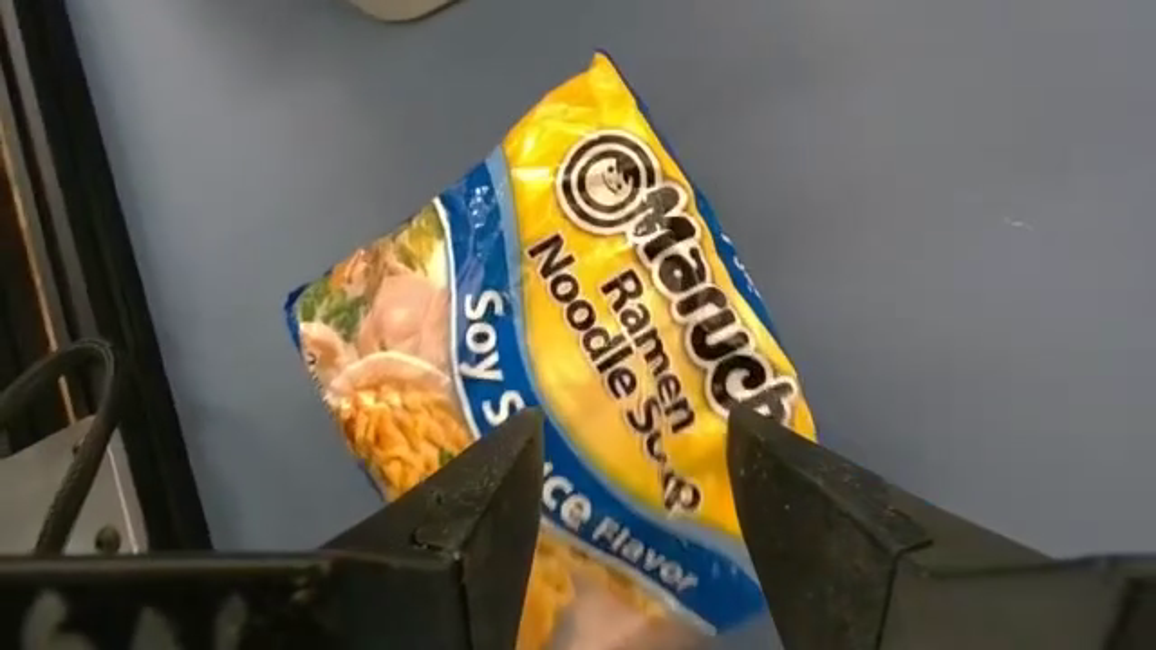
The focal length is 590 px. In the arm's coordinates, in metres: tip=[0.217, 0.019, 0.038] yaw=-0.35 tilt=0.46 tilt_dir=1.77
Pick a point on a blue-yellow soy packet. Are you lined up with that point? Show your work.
Blue-yellow soy packet: pixel (542, 390)
Going straight down, the gripper lands at: (646, 425)
Gap right in the image ≈ -0.021 m
Gap up in the image ≈ 0.007 m
Image right, in the arm's axes = (cos(yaw), sin(yaw)) = (cos(-0.35), sin(-0.35)) = (0.939, -0.343)
Image up, in the arm's axes = (-sin(yaw), cos(yaw)) = (0.343, 0.939)
Move = gap right × image right + gap up × image up = -0.021 × (0.939, -0.343) + 0.007 × (0.343, 0.939) = (-0.017, 0.014) m
Goal = tip + move = (0.217, 0.019) + (-0.017, 0.014) = (0.200, 0.033) m
Length of the move = √((-0.017)² + 0.014²) = 0.022 m
Lined up (within 0.02 m)? 0.022 ≥ 0.02, so no
